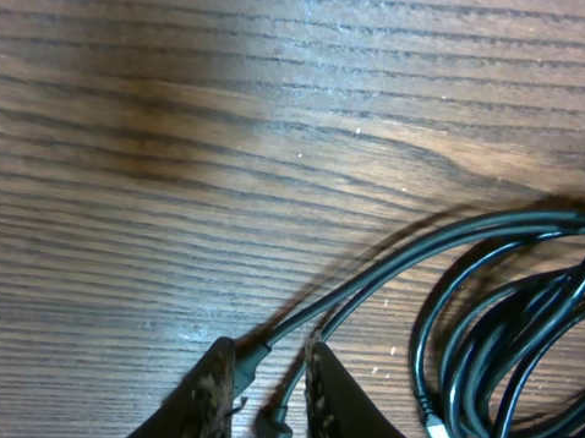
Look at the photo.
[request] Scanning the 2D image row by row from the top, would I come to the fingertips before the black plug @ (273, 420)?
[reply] Yes.
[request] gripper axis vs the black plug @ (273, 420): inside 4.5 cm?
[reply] no
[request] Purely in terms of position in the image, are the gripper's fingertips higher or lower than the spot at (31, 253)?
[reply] The gripper's fingertips are lower in the image.
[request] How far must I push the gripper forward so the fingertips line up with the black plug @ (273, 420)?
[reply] Estimated 3.4 cm.
